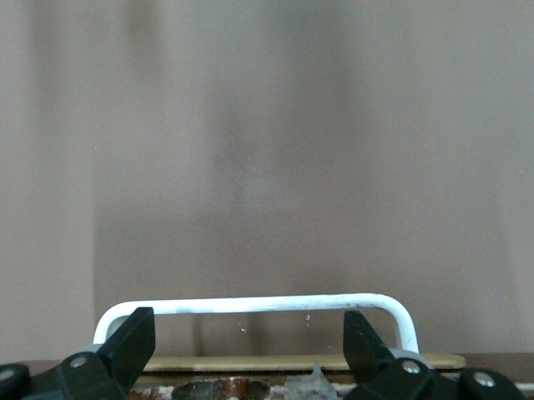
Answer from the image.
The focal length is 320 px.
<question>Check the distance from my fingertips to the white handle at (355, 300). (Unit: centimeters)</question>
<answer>6.7 centimeters</answer>
